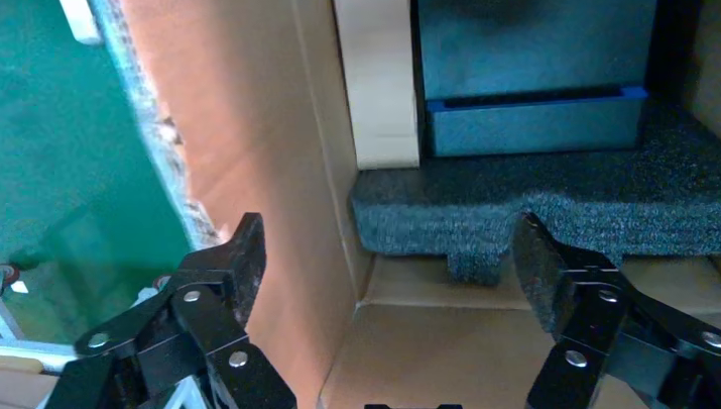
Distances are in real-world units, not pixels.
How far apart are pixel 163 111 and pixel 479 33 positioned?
0.28m

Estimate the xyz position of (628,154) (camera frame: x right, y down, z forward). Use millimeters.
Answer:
(207, -39, 339)

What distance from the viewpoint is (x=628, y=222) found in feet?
0.98

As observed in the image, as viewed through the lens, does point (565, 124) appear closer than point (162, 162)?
No

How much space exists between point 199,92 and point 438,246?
236 millimetres

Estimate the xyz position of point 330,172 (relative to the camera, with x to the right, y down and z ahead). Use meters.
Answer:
(-0.021, -0.022, 0.308)

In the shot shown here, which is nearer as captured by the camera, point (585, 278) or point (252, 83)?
point (585, 278)

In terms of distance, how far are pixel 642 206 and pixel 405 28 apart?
0.20 meters

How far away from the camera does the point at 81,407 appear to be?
0.08 meters

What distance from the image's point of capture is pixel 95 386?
0.273ft

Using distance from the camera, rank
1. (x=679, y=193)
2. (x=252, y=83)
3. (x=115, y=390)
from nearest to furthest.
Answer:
1. (x=115, y=390)
2. (x=252, y=83)
3. (x=679, y=193)

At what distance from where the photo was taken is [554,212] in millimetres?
309

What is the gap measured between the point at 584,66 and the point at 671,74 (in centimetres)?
12.5

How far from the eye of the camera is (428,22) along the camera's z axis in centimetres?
34.5

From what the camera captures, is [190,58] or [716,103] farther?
[716,103]

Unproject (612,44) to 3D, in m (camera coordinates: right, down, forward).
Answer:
(0.187, -0.118, 0.327)

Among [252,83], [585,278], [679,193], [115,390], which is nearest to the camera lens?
[115,390]

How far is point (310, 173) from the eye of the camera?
0.27 metres

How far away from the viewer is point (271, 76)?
21.4cm

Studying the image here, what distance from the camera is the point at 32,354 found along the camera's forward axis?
1003mm

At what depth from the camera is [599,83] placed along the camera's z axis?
0.34 m

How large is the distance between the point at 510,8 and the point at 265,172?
23.8 centimetres

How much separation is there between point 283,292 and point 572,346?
15.8 cm
